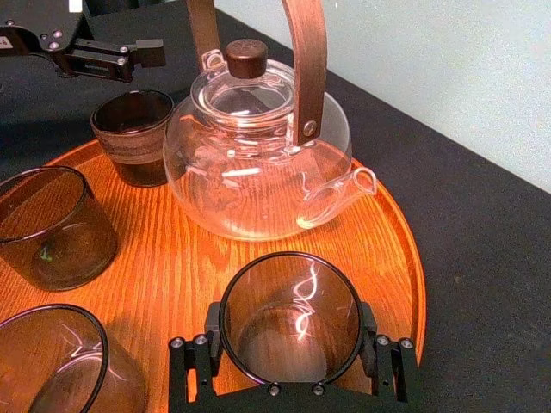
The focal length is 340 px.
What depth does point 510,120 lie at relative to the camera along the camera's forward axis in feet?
0.973

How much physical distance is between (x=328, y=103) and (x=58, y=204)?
0.707 feet

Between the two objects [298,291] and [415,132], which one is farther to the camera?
[415,132]

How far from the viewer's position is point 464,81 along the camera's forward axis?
1.039 feet

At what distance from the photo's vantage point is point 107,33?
57.9cm

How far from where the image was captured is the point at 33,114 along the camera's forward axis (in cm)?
40.2

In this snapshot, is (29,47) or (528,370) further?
(29,47)

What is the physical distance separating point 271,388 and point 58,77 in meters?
0.524

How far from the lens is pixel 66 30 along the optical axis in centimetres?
22.8

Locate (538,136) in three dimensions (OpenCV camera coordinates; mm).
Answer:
(220, -64, 283)

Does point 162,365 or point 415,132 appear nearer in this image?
point 162,365

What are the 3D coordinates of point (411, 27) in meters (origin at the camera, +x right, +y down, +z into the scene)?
(0.134, -0.186, 0.339)

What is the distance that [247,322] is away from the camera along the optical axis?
0.198 m

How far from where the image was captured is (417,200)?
11.24 inches

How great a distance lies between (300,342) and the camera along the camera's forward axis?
0.197m

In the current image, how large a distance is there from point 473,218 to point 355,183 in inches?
5.89

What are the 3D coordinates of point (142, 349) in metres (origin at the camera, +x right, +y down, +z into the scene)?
(-0.082, 0.084, 0.204)

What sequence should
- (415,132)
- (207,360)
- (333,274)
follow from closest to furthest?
(207,360)
(333,274)
(415,132)

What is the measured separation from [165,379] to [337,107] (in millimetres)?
214

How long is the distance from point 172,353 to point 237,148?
122 mm

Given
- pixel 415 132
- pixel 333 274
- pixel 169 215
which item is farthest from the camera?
pixel 415 132

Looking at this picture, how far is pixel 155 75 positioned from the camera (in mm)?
466

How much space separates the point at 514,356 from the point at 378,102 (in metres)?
0.293
